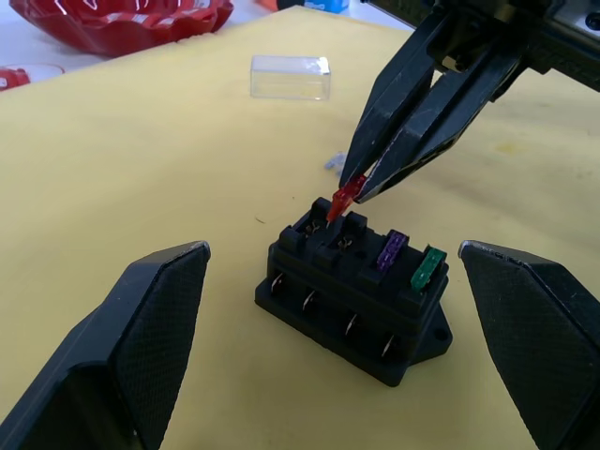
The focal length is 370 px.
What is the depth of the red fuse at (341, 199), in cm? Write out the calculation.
True span: about 2.2 cm
Endpoints: (326, 218), (363, 174)
Span in pixels = sqrt((363 - 326)^2 + (218 - 174)^2) = 57 px
Distance from the camera = focal length * true span / span in pixels = 370 * 2.2 / 57 = 14.3 cm
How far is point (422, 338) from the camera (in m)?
0.140
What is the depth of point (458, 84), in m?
0.121
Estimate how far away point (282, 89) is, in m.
0.310
